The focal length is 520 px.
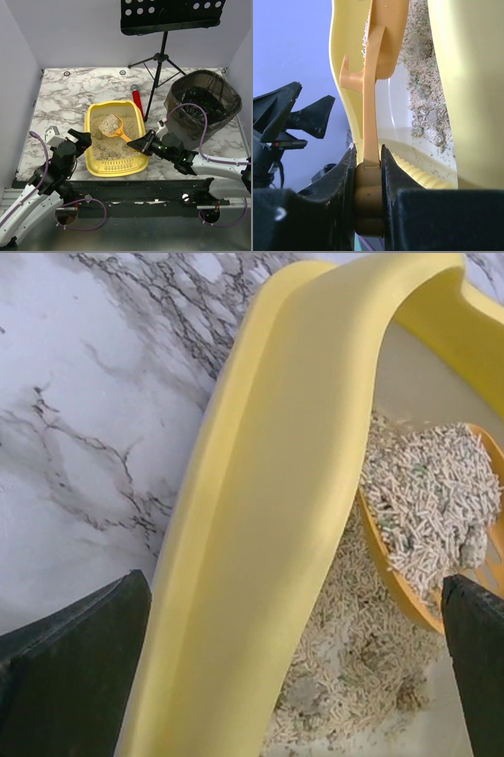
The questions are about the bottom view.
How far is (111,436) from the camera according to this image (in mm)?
293

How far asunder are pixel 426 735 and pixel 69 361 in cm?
34.8

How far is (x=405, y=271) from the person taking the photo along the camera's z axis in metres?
0.214

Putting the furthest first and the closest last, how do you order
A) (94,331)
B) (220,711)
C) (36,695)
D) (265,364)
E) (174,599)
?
(94,331) > (265,364) > (174,599) > (220,711) > (36,695)

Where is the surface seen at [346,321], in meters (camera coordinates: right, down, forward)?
(0.039, -0.077, 0.215)

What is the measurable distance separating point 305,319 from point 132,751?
19.5 cm

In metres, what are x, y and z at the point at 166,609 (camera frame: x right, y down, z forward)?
(-0.034, 0.042, 0.211)

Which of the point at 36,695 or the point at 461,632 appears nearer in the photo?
the point at 36,695

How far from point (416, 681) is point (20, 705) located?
33.8 centimetres

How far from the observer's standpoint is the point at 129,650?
0.453 feet

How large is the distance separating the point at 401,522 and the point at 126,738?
148 mm

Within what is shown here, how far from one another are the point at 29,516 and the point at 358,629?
0.713ft

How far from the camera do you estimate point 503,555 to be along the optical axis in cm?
26.5

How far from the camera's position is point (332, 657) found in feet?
1.121

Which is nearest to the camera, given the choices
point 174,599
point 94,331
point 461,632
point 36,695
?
point 36,695

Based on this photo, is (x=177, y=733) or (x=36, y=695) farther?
(x=177, y=733)

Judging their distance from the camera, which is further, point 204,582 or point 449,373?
point 449,373

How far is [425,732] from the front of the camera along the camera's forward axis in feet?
1.219

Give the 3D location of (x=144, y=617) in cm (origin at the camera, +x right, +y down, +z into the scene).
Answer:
(-3.0, 3.2, 15.0)

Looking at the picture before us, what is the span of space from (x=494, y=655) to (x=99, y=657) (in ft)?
0.283

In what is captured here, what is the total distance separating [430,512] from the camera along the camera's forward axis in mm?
248

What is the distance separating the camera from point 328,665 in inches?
13.30

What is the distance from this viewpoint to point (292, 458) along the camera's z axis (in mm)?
210
